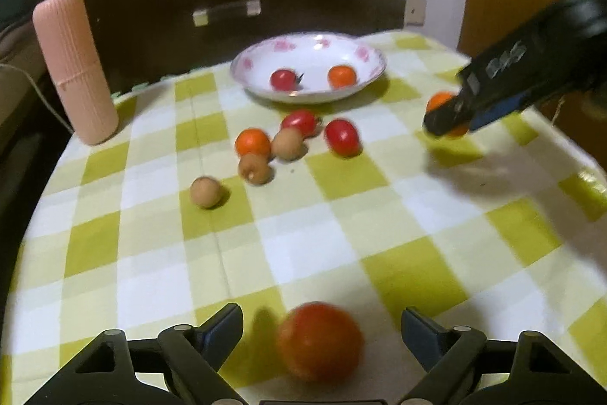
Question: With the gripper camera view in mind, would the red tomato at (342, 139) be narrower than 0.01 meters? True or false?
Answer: false

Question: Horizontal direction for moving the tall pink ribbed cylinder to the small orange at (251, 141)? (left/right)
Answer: right

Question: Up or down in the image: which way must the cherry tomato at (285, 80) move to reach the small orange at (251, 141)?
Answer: down

